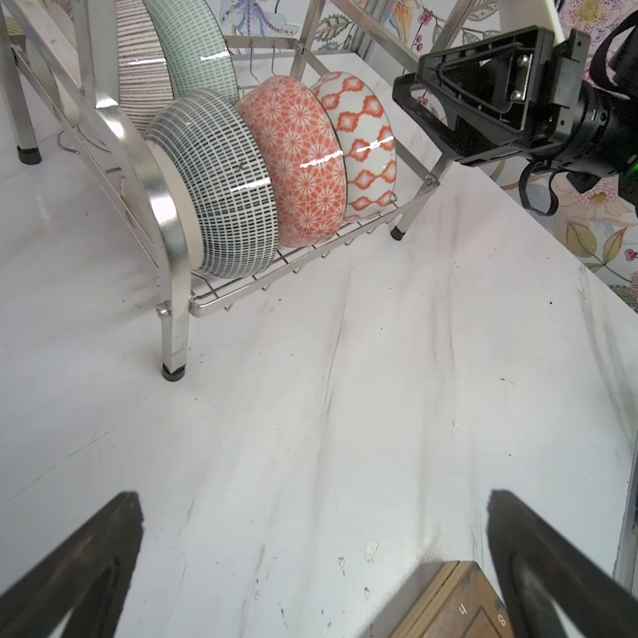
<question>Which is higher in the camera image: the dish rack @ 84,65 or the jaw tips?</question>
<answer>the dish rack @ 84,65</answer>
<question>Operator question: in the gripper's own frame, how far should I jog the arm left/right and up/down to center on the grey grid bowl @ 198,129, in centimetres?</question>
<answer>left 6.0 cm, then up 8.3 cm</answer>
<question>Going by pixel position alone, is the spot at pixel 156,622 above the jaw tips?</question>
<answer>no</answer>
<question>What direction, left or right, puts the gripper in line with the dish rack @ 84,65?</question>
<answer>left</answer>
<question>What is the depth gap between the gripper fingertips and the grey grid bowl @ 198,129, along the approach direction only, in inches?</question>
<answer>around 5.8 in</answer>
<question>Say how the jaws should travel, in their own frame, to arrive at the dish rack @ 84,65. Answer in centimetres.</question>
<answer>left 9.5 cm, then up 10.7 cm, then forward 11.6 cm</answer>
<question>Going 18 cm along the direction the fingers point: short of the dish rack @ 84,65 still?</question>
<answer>no</answer>
